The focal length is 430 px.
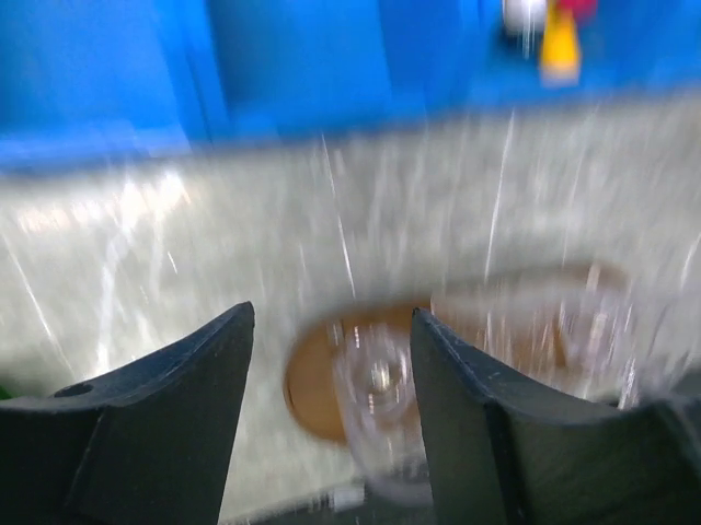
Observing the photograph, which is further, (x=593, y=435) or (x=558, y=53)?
(x=558, y=53)

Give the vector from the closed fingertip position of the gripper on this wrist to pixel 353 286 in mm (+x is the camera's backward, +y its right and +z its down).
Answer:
(-187, 9, -1)

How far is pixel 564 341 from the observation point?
350 mm

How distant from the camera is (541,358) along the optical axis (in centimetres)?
34.4

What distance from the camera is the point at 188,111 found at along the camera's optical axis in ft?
0.759

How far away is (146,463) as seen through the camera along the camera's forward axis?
72 millimetres

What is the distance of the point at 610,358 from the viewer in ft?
1.174

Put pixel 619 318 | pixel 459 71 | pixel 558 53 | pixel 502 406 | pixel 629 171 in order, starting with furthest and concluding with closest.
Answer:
pixel 629 171
pixel 619 318
pixel 558 53
pixel 459 71
pixel 502 406

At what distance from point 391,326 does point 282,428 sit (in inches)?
4.59

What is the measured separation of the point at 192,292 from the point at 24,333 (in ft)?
0.362

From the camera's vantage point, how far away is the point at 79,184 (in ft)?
0.942

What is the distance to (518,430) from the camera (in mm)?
56

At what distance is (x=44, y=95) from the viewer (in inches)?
10.93

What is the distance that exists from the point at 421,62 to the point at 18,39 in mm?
259

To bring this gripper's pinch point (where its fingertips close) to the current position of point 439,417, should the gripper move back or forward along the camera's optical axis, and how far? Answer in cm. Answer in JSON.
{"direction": "back", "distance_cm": 4.7}

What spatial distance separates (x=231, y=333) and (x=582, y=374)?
0.337 m

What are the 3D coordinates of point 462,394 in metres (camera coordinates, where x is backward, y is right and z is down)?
(-0.082, 0.022, 0.025)

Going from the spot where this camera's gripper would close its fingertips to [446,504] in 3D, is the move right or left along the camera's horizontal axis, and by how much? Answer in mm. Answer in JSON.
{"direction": "right", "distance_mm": 28}

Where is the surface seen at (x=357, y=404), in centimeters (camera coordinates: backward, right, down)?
(-30.5, 0.6, 9.9)

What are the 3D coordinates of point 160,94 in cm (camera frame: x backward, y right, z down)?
(-29.4, -13.0, -11.8)

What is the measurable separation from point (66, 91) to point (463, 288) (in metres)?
0.320

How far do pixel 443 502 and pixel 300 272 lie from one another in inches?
9.41

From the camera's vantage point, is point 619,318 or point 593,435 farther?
point 619,318

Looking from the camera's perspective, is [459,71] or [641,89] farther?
[641,89]

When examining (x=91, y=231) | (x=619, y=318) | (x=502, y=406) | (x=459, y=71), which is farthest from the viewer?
(x=619, y=318)

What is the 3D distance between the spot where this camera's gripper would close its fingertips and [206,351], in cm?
5.6

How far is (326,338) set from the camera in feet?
1.002
